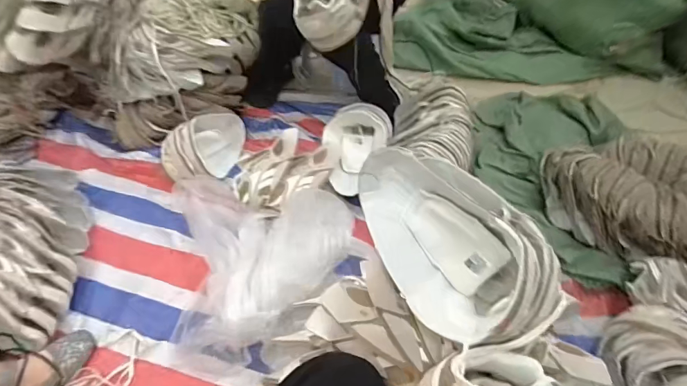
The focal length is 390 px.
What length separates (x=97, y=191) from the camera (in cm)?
109.0

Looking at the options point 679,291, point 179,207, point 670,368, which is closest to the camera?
point 670,368

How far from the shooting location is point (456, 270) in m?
0.47

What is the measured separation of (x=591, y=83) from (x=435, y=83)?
0.73 m

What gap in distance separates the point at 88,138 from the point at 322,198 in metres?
0.83

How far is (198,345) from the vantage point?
0.77 m

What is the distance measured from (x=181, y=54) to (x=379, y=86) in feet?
1.91

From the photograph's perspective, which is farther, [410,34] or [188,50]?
[410,34]

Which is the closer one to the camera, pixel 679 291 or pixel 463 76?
pixel 679 291

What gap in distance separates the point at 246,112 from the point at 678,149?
49.62 inches

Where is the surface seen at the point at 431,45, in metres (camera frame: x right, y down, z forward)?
(0.337, -0.564, 1.497)

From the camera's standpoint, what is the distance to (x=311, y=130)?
1267 millimetres

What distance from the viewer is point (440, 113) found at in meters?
1.13

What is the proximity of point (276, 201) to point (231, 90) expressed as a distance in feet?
1.52

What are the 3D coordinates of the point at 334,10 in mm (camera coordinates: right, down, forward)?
(-20, -423, 906)

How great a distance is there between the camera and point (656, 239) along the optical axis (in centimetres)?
91.6

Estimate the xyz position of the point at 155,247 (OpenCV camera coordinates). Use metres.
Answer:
(-0.463, 0.134, 0.968)

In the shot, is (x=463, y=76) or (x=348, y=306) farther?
(x=463, y=76)

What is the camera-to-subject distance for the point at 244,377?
2.607 ft

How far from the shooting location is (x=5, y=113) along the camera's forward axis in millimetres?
1115

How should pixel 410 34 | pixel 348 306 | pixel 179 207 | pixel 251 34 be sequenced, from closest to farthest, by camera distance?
pixel 348 306, pixel 179 207, pixel 251 34, pixel 410 34

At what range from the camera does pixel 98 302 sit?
0.91 m

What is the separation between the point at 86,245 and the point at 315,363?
0.76 m
